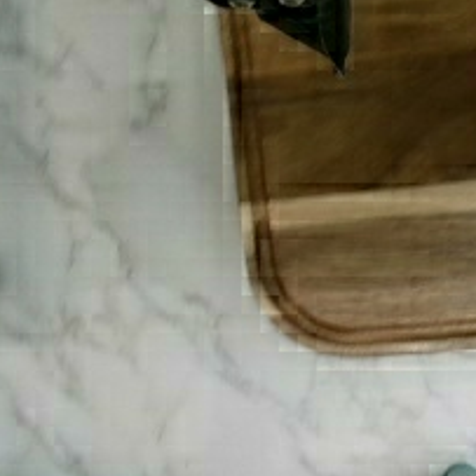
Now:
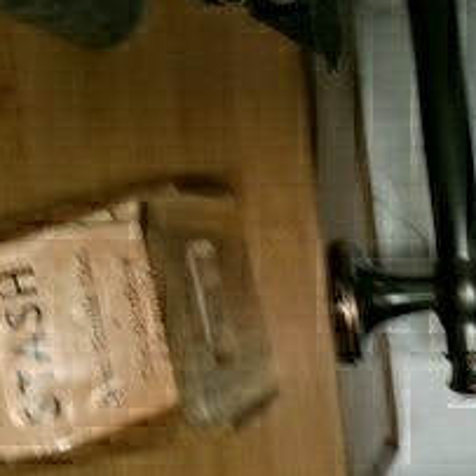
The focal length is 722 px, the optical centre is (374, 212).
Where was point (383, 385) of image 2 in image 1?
out of view
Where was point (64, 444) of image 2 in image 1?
out of view
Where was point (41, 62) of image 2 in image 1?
out of view
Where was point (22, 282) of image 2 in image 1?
out of view
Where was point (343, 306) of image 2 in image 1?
out of view
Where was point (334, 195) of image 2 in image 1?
out of view
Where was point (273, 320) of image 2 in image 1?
out of view
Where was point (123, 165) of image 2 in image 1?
out of view
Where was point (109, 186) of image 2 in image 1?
out of view
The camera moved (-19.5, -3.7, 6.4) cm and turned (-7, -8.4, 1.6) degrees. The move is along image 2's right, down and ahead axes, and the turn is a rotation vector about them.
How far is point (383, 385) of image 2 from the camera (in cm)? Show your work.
Match in image 1: out of view, so can't triangulate
Depth by eye ≈ 35.6 cm
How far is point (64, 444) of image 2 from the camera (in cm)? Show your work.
Match in image 1: out of view, so can't triangulate
Depth by eye ≈ 22.8 cm
